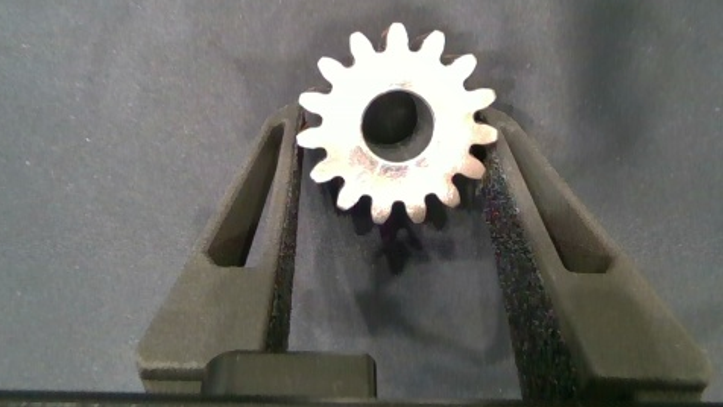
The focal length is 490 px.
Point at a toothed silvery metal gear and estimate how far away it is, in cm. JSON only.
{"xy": [398, 131], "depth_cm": 12.6}
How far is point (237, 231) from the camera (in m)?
0.085
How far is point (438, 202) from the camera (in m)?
0.139
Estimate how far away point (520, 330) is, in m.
0.089
